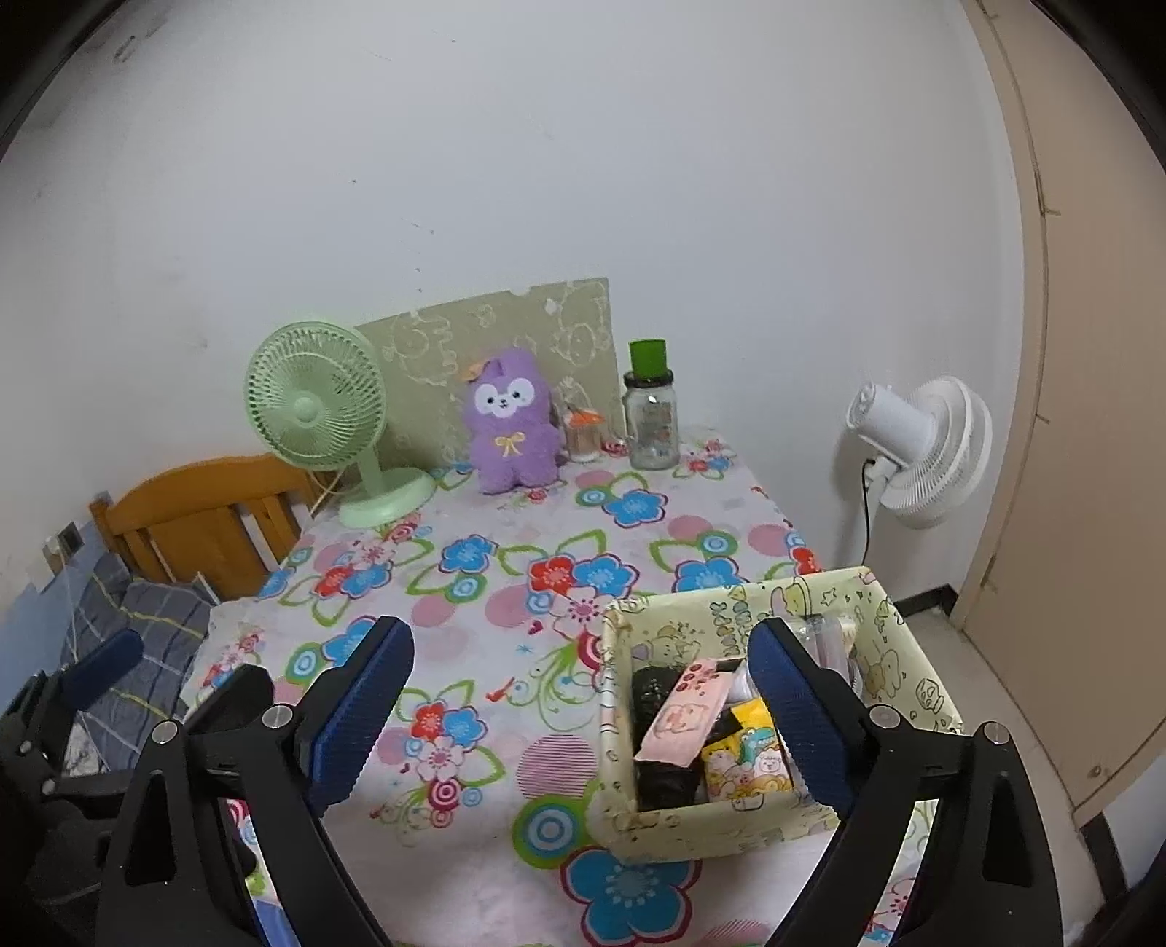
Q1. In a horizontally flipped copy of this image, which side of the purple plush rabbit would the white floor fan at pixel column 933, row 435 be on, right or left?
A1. Left

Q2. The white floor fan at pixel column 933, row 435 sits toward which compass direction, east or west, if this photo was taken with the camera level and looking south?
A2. West

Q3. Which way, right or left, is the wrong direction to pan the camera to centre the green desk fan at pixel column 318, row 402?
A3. Right

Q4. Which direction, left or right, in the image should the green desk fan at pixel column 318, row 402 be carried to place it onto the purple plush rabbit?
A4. Right

